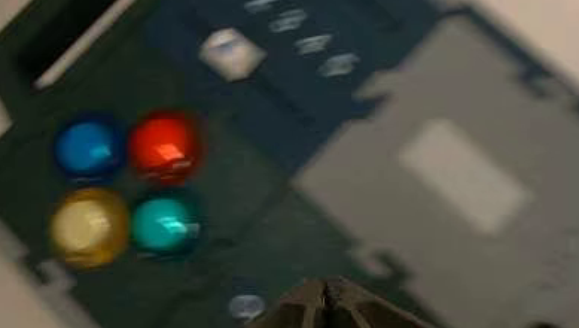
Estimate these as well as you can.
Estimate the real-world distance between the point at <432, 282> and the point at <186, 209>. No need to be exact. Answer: Approximately 4 inches
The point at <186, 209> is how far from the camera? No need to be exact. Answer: Approximately 10 inches
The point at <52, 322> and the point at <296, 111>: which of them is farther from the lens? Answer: The point at <52, 322>
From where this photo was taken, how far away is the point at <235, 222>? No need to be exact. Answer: Approximately 10 inches
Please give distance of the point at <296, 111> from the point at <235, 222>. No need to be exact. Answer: Approximately 2 inches
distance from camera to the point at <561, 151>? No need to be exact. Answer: Approximately 10 inches
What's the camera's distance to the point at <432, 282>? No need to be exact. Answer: Approximately 10 inches
